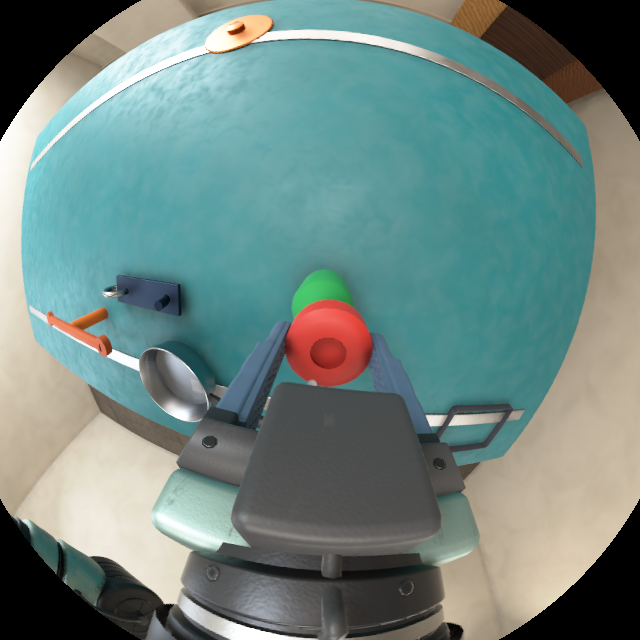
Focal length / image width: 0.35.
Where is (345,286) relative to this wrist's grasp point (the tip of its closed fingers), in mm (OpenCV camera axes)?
(20, -49, 64)

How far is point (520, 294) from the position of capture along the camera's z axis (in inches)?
11.28

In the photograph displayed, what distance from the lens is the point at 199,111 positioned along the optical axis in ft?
0.689

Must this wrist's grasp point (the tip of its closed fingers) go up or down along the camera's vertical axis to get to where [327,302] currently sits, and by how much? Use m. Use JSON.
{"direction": "up", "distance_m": 0.025}

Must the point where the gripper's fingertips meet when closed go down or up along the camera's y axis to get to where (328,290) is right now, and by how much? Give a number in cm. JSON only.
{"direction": "up", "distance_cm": 4.1}

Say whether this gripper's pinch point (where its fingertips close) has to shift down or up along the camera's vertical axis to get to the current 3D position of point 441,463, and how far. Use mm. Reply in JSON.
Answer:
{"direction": "down", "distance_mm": 30}

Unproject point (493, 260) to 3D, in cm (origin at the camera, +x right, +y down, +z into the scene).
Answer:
(28.3, -9.7, 27.3)

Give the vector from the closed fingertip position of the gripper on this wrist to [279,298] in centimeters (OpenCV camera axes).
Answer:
(-6.6, -4.4, 14.8)

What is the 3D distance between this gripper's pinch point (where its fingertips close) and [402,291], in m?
0.183

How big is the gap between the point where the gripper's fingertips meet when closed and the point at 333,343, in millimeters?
22

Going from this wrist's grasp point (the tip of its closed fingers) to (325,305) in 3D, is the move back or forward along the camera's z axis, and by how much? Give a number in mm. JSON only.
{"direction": "back", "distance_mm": 24}

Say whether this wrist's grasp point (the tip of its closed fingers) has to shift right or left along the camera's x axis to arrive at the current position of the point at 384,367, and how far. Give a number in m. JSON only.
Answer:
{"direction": "right", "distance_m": 0.029}

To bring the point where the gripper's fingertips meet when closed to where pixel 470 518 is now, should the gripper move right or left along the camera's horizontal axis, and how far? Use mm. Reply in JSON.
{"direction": "right", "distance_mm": 31}

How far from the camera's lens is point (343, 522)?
0.020 m

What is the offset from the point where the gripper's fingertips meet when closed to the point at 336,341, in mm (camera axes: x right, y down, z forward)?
(4, 1, -23)

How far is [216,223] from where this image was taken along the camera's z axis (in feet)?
0.922

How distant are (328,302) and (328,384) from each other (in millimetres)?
59

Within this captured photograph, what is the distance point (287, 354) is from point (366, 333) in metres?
0.055

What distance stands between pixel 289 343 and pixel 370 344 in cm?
5.4

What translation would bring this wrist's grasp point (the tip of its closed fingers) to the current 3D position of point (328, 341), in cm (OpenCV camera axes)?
(-0.1, 0.1, -2.2)
